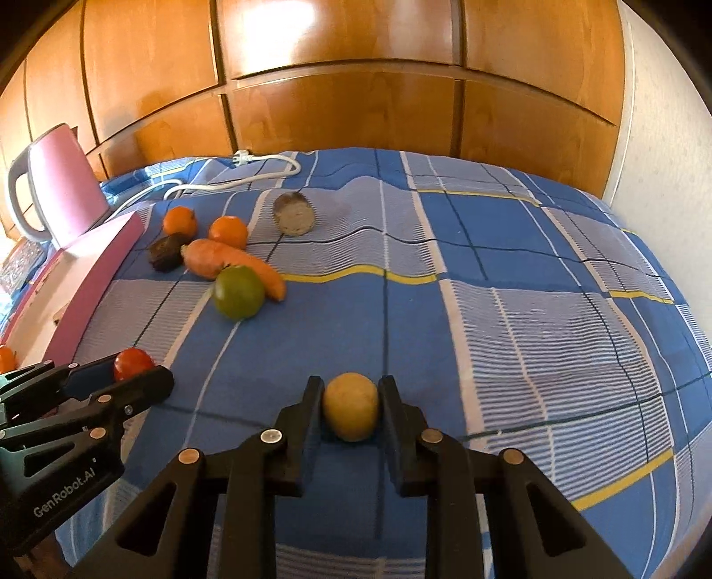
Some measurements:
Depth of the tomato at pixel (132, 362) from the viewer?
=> ~11.3 centimetres
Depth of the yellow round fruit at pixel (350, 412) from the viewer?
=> ~9.9 centimetres
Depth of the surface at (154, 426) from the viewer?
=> ~10.8 centimetres
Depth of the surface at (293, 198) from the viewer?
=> ~21.4 centimetres
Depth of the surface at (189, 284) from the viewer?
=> ~19.2 centimetres
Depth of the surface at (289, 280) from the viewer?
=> ~18.5 centimetres
